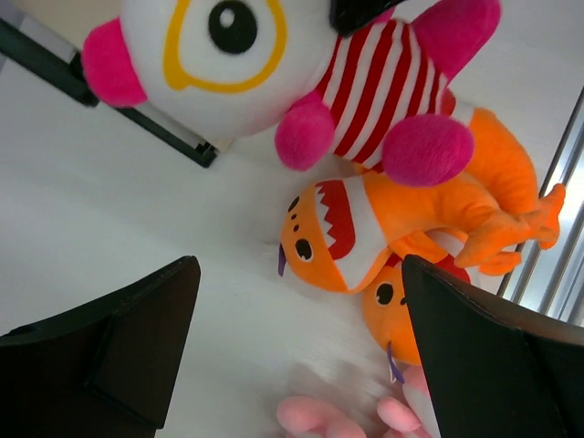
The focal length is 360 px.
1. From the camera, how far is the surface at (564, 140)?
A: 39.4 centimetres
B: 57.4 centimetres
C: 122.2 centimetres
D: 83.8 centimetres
A
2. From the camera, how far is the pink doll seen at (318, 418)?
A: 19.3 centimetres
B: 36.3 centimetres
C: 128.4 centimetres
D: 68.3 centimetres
B
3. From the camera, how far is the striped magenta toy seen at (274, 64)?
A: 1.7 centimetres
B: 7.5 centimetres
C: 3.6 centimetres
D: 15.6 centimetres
D
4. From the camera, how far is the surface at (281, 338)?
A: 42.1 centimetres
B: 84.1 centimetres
A
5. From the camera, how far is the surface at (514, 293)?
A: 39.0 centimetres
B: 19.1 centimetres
A
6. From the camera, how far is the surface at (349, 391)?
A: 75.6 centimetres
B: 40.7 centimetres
B
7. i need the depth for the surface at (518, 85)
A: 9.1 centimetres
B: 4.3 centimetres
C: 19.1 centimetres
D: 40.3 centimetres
D
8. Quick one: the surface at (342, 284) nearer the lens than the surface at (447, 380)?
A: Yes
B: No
B
